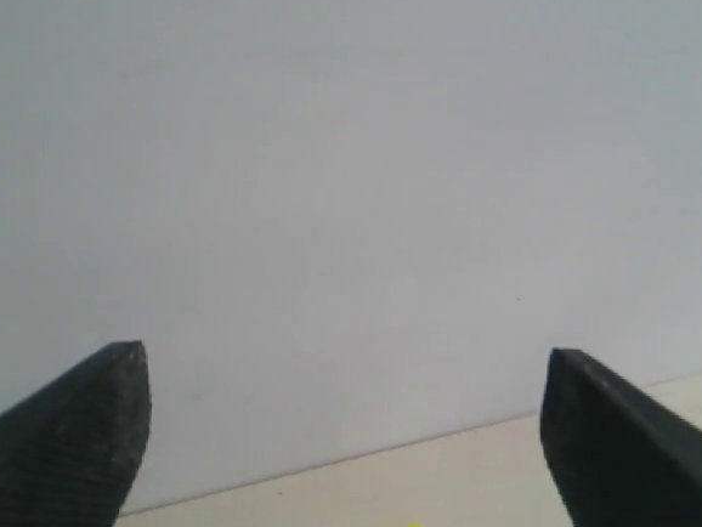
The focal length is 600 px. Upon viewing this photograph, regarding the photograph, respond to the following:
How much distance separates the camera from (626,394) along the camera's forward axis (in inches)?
3.96

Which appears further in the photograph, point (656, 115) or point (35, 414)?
point (656, 115)

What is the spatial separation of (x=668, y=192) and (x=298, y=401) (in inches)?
11.86

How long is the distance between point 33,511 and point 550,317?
1.463ft

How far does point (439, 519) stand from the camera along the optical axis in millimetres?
484

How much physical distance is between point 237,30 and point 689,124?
297mm

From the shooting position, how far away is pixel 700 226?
0.46m

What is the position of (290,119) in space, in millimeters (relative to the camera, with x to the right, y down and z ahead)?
(-29, -70, 285)

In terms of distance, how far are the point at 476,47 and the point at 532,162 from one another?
3.58 inches

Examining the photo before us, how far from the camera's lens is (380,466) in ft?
1.68

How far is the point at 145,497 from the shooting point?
0.46m

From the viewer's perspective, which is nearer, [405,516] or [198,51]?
[198,51]

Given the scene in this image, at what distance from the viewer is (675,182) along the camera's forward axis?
1.368 feet

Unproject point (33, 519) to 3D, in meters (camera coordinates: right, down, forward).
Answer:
(-0.041, 0.033, 0.080)

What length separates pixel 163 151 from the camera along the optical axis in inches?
10.83

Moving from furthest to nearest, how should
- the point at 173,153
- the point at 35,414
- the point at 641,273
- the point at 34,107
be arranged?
1. the point at 641,273
2. the point at 173,153
3. the point at 34,107
4. the point at 35,414

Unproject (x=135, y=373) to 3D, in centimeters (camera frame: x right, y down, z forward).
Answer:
(-4.0, 2.0, 11.2)

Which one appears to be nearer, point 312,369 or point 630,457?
point 630,457

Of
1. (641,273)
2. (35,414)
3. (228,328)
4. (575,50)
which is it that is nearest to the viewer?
(35,414)

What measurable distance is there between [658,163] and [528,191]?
0.10 meters

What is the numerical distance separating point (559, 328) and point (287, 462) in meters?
0.25

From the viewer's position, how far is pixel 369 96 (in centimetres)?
29.0

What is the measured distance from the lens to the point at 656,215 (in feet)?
1.43
